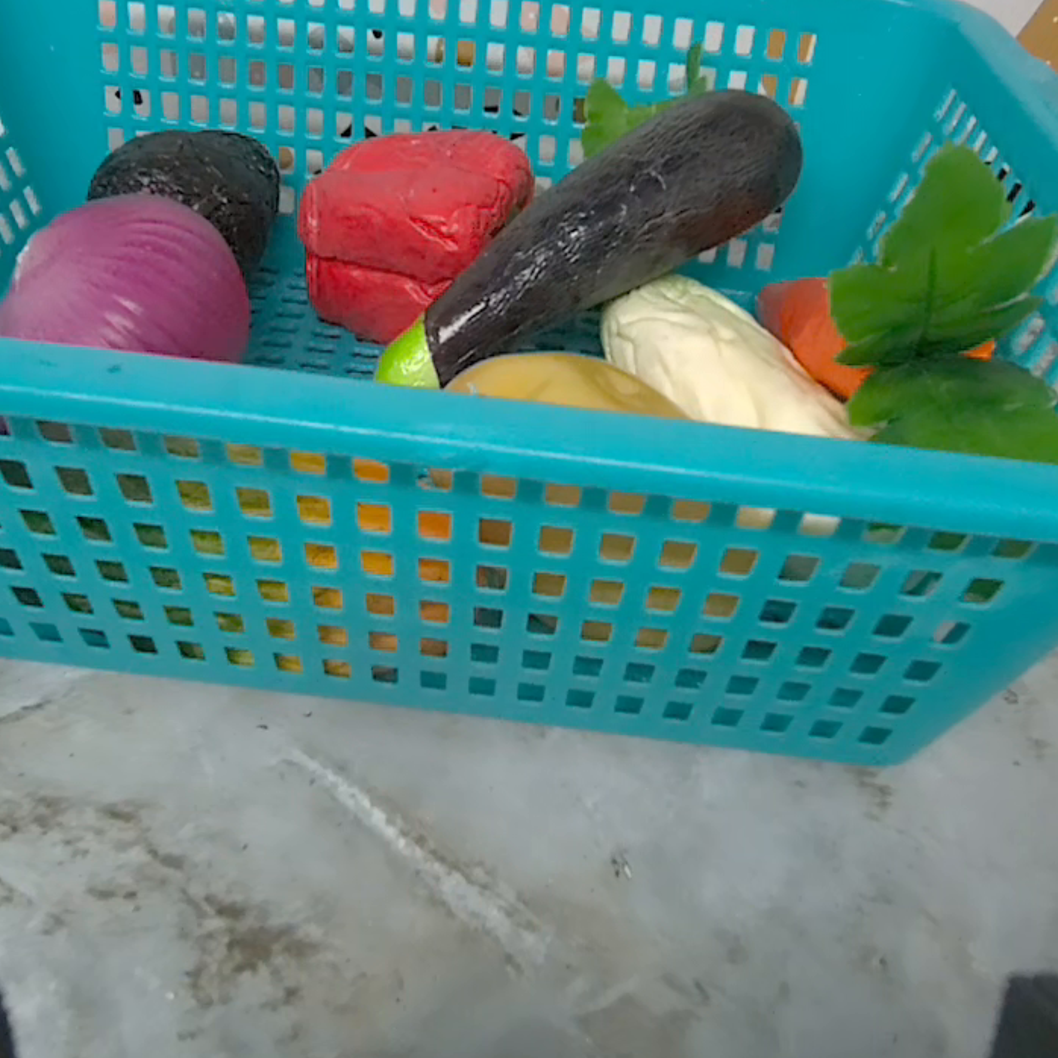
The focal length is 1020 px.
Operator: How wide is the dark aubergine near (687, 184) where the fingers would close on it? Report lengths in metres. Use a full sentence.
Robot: In reality, the dark aubergine near (687, 184) is 0.033 metres wide.
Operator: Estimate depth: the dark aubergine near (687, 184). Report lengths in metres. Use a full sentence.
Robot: The distance from the camera to the dark aubergine near (687, 184) is 0.278 metres.
